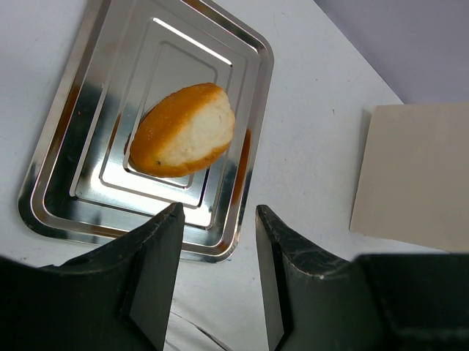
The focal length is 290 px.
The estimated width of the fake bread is 4 in.
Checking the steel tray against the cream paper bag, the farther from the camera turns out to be the cream paper bag.
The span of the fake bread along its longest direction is 5 in.
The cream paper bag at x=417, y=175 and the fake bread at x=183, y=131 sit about 17 in from each other.
